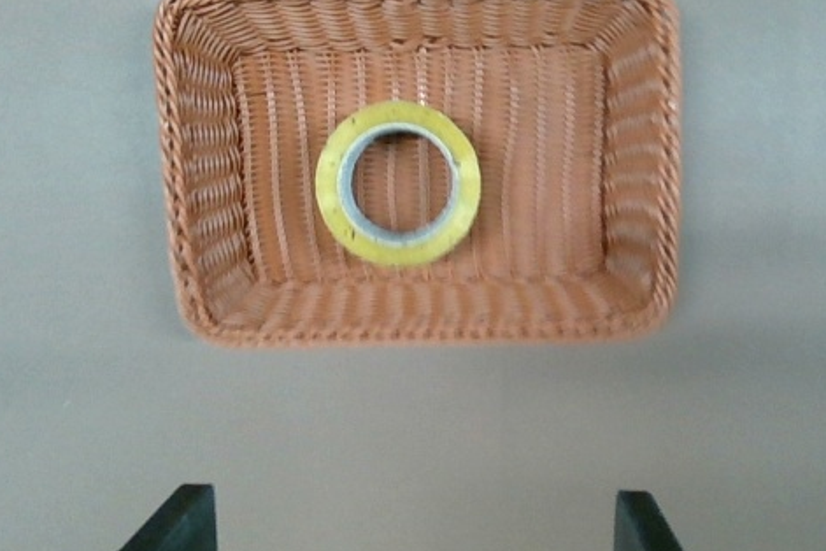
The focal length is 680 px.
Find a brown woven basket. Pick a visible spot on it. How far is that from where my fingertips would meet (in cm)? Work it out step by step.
Where the fingertips would meet: pixel (417, 527), depth ≈ 16.4 cm
Brown woven basket: pixel (553, 69), depth ≈ 50.7 cm
Ahead = object depth - fingertip depth = 50.7 - 16.4 = 34.3 cm
Right of the fingertips ≈ 8.0 cm
Down from the fingertips ≈ -21.3 cm
Total distance = √(ahead² + right² + down²) = √(34.3² + 8.0² + (-21.3)²) = 41.2 cm
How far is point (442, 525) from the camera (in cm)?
55.7
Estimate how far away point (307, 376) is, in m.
0.538
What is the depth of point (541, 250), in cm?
52.7
